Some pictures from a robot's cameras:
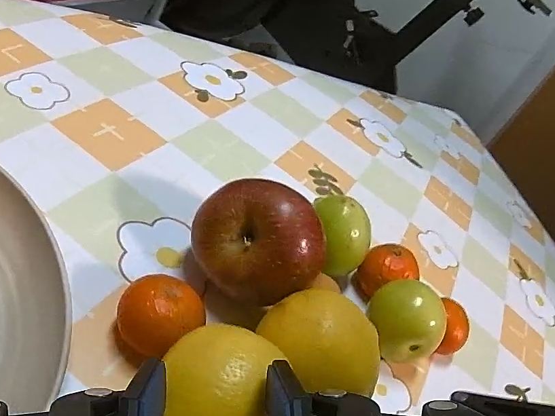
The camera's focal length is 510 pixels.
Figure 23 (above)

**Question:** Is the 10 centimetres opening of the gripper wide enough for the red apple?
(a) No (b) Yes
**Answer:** (b) Yes

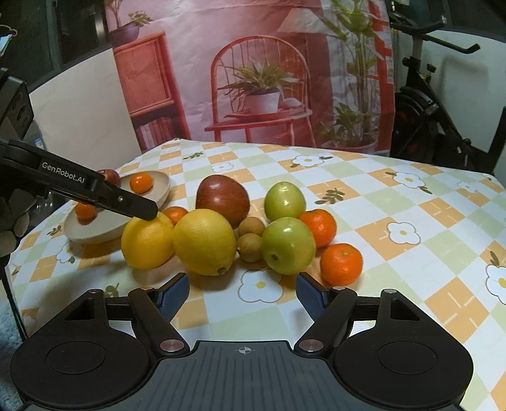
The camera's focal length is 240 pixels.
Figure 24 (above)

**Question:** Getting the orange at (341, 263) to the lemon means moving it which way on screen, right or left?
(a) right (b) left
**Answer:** (b) left

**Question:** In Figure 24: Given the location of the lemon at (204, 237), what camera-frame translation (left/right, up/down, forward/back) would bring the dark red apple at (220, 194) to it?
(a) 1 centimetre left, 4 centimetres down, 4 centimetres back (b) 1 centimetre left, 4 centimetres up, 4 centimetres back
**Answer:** (a) 1 centimetre left, 4 centimetres down, 4 centimetres back

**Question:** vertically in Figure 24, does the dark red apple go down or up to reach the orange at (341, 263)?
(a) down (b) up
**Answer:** (a) down

